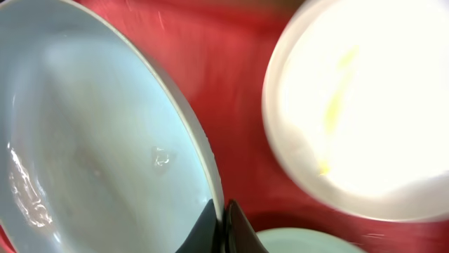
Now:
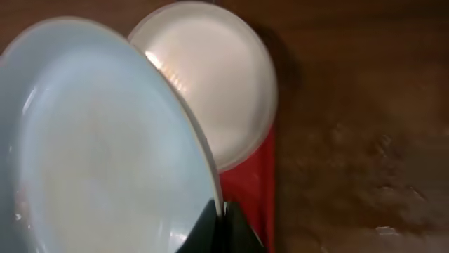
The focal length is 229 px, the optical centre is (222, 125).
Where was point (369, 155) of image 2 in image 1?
out of view
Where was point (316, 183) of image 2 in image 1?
out of view
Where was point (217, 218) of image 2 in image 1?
on the gripper
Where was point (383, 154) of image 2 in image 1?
out of view
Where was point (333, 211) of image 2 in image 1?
out of view
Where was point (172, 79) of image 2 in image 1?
[325, 78]
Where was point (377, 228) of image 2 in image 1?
out of view
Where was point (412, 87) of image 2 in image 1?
out of view
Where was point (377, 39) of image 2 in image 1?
out of view
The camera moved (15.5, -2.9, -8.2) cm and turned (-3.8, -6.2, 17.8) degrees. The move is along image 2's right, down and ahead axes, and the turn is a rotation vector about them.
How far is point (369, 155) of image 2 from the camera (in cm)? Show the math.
Match in image 1: out of view, so can't triangulate
Depth by eye ~ 23.8 cm
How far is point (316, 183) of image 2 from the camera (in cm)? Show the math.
Match in image 1: out of view, so can't triangulate
Depth by eye ~ 25.1 cm
